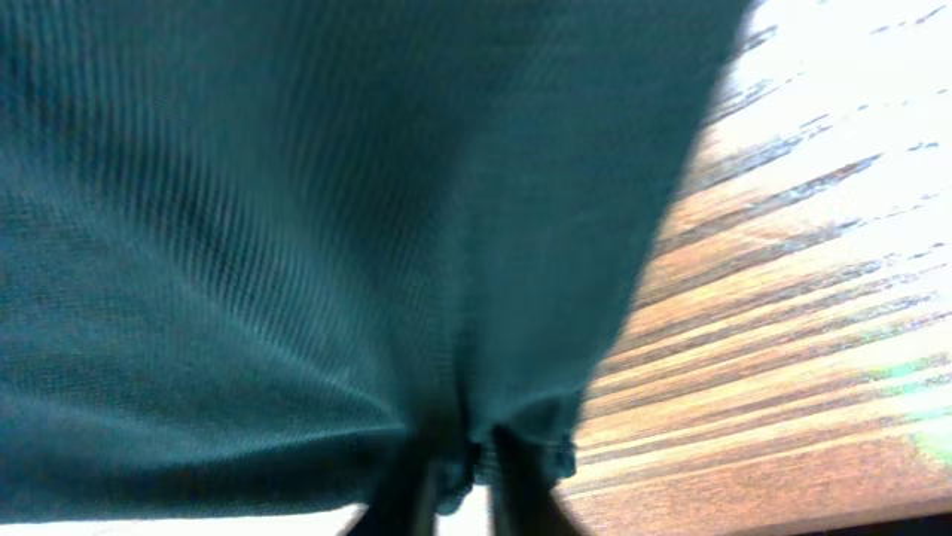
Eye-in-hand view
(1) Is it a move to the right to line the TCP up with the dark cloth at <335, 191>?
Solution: no
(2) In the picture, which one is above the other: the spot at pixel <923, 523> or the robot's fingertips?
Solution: the robot's fingertips
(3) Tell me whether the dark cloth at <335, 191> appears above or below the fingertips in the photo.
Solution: above
